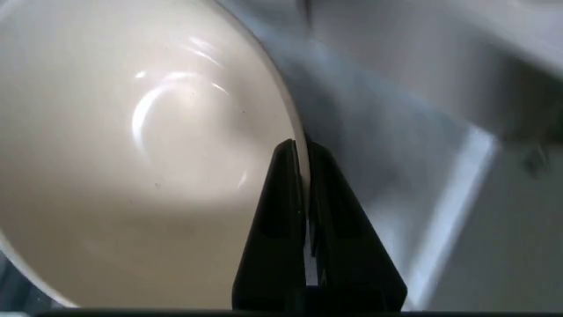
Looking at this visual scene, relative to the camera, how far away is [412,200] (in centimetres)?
63.9

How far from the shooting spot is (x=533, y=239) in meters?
0.338

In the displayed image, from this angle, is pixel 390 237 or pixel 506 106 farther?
pixel 390 237

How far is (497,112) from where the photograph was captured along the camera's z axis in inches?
16.66

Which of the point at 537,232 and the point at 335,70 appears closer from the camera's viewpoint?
the point at 537,232

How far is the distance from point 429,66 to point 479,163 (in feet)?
0.961

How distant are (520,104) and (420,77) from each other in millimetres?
143

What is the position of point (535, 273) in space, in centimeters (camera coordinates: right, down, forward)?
(28.3, 12.8, 31.9)

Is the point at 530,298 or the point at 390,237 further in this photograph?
the point at 390,237

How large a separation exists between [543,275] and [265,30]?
60.7 centimetres

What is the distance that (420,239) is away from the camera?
25.55 inches

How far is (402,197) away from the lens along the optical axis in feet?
2.105

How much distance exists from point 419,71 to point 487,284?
31.4cm

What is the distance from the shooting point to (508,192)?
41.1cm

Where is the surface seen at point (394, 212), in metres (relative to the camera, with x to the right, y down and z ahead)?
(0.256, 0.123, 0.650)

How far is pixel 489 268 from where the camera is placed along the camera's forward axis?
0.393 m

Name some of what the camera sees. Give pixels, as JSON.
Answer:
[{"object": "bowl", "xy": [132, 149]}]

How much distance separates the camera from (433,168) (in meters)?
0.620
